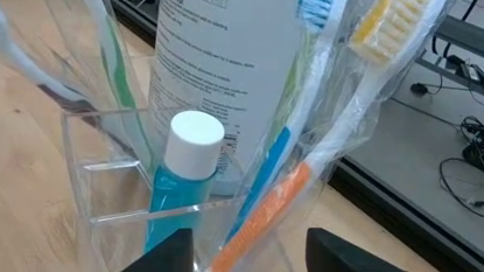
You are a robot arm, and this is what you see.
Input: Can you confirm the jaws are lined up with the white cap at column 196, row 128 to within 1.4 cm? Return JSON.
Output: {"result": false}
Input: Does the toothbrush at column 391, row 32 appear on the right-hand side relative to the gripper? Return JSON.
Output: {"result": true}
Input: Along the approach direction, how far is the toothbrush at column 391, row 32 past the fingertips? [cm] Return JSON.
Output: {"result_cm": 2.7}
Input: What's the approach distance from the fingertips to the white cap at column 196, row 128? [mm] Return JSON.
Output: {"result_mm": 51}
